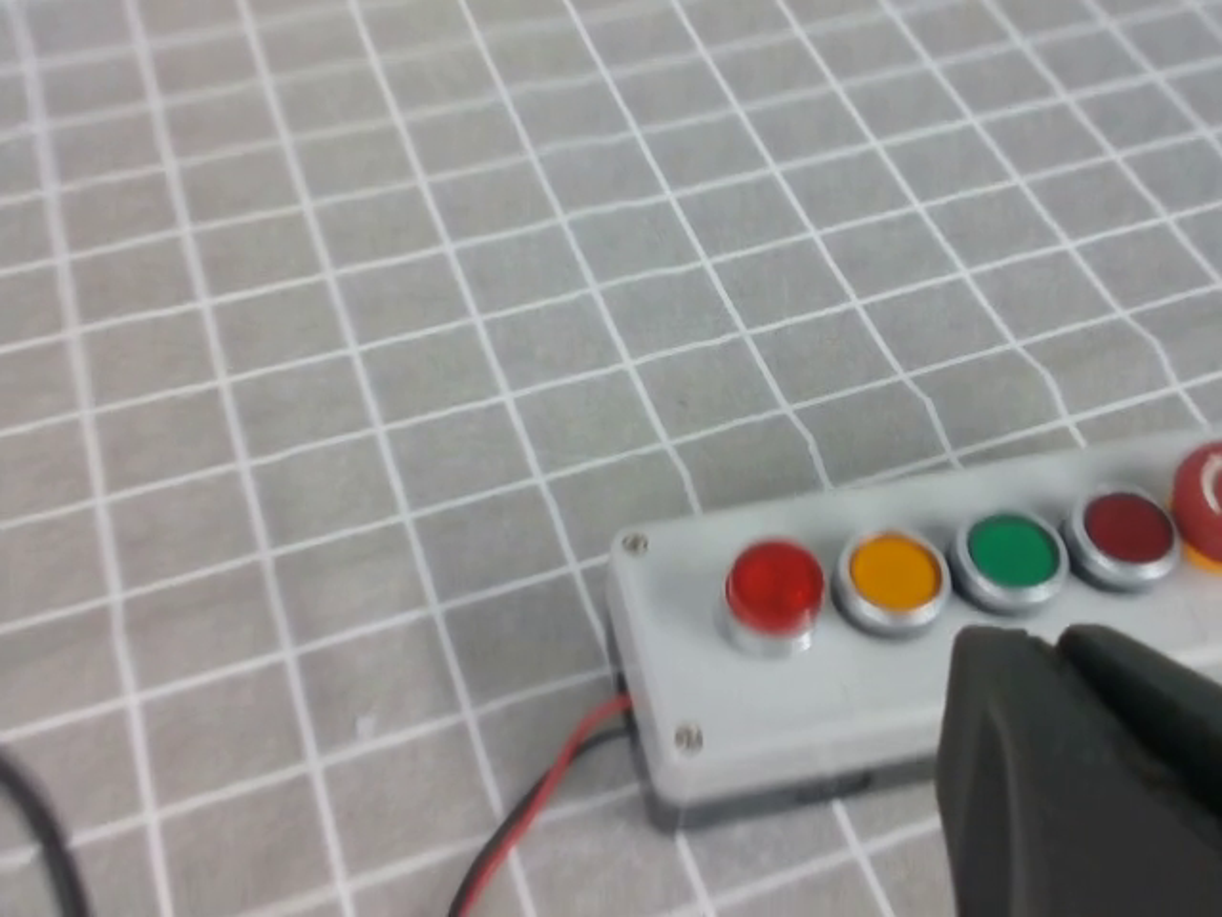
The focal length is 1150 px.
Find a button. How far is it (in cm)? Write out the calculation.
Pixel: (1007, 558)
Endpoints: (951, 563), (1066, 563)
Apparent size = 1066 - 951 = 115 px
True size: about 2.9 cm
Distance from the camera = focal length * true size / apparent size = 1150 * 2.9 / 115 = 29.0 cm
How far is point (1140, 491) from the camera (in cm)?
31.4
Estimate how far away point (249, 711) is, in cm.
36.0
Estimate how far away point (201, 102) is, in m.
0.511
